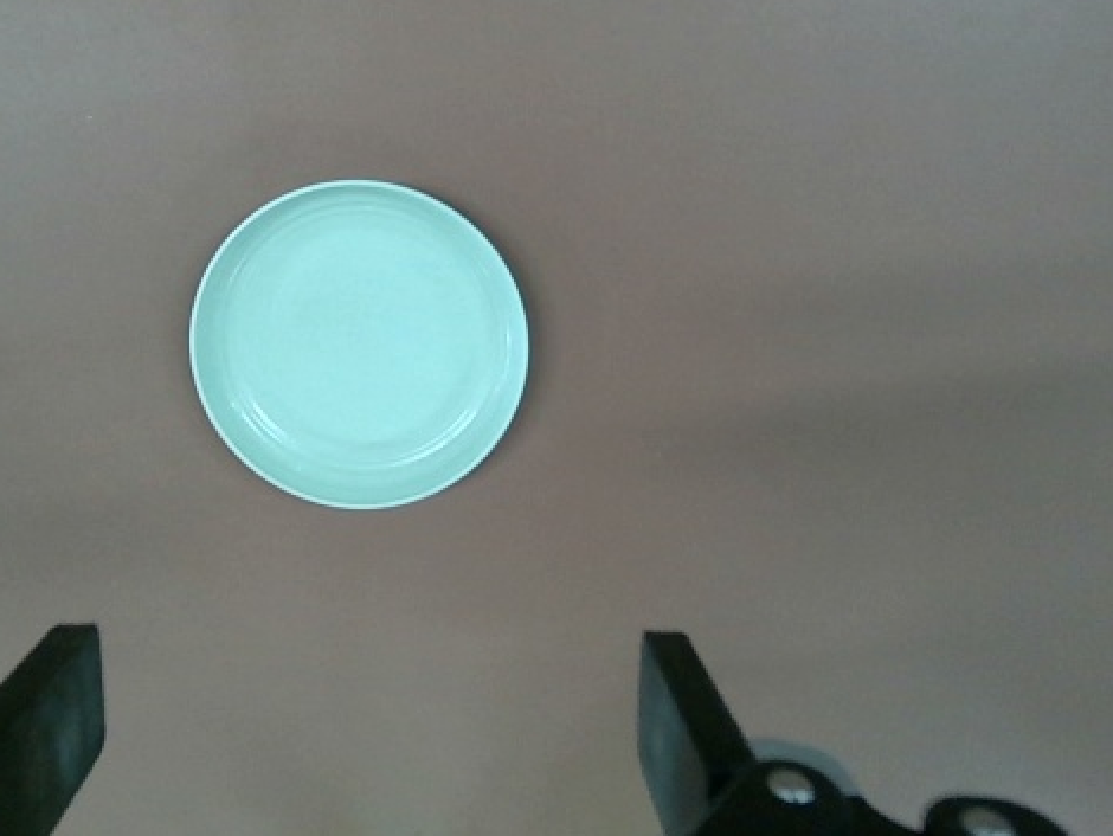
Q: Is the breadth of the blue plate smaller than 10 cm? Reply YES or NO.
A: NO
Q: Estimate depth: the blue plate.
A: 55 cm
